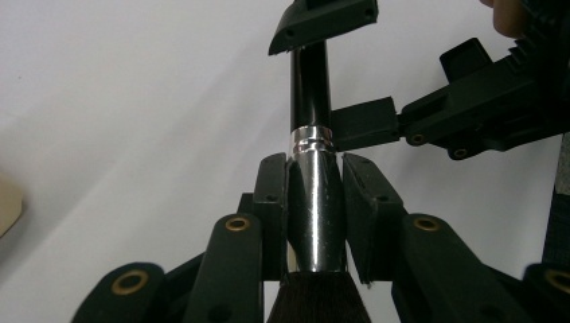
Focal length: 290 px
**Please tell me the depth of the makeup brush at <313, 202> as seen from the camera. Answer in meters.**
~0.083 m

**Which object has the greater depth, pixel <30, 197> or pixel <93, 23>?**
Pixel <93, 23>

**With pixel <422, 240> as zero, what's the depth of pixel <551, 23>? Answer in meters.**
~0.043 m

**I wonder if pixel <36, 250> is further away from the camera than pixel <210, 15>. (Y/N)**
N

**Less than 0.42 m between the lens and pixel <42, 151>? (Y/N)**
Y

